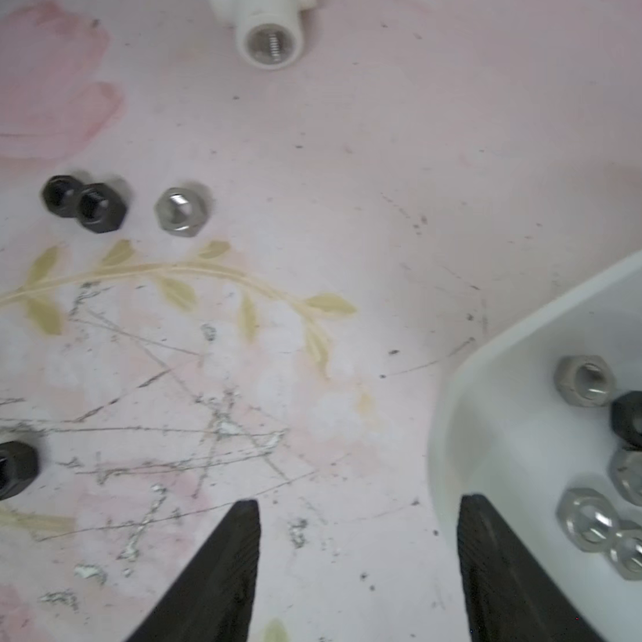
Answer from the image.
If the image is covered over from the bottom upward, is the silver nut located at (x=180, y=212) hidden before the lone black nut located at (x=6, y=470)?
no
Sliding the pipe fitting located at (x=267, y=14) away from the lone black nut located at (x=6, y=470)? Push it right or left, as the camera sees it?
right
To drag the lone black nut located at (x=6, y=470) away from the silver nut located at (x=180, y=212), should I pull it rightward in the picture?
no
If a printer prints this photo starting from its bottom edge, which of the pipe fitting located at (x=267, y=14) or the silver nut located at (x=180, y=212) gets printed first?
the silver nut
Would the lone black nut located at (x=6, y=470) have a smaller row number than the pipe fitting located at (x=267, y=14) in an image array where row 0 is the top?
no
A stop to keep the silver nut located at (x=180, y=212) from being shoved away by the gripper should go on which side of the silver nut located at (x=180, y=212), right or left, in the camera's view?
left
